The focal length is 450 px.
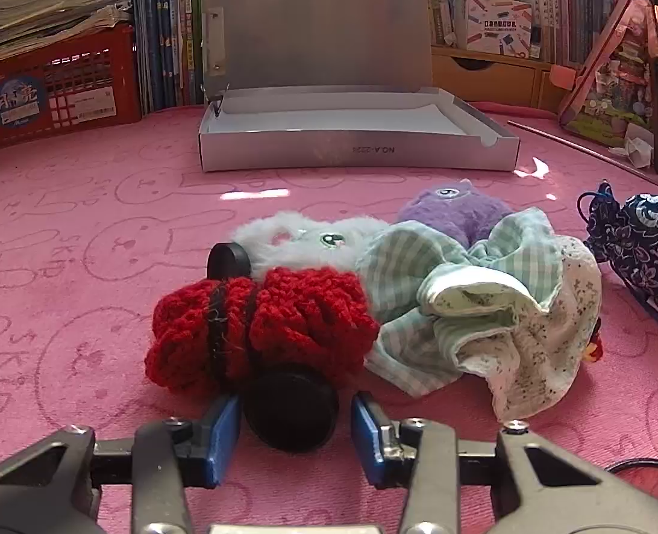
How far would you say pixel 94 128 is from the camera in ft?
1.803

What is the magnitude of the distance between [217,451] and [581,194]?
0.417 m

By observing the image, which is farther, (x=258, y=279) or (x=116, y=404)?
(x=258, y=279)

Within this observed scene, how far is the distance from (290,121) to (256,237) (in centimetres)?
34.6

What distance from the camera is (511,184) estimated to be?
0.391 metres

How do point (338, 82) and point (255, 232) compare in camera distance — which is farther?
point (338, 82)

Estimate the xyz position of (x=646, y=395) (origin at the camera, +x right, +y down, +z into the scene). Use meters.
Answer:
(0.163, 0.061, 0.181)

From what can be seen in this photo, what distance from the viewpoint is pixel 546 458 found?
0.273ft

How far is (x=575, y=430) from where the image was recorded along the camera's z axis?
0.166 metres

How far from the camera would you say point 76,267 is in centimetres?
25.4

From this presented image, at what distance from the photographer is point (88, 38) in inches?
19.14

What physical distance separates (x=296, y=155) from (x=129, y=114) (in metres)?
0.323

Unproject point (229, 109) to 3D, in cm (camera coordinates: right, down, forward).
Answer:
(-12.7, -20.7, 55.5)

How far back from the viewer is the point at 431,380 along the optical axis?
6.78 inches

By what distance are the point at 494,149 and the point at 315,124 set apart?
0.689 feet

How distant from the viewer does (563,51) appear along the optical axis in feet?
2.134

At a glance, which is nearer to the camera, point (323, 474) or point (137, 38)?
point (323, 474)
